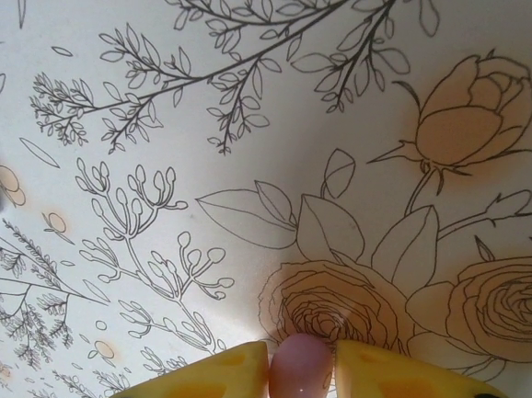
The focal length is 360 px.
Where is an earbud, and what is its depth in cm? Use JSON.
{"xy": [299, 372], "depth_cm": 8.3}
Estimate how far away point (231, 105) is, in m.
0.073
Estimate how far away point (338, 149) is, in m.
0.069
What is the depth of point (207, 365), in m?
0.077
